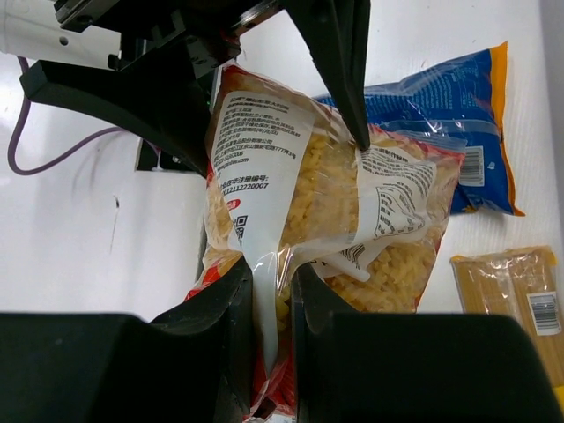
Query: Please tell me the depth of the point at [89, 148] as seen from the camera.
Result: 544mm
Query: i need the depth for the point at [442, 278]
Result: 378mm
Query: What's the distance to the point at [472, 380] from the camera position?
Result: 31mm
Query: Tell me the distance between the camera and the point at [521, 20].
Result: 381mm
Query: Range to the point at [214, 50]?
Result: 190mm
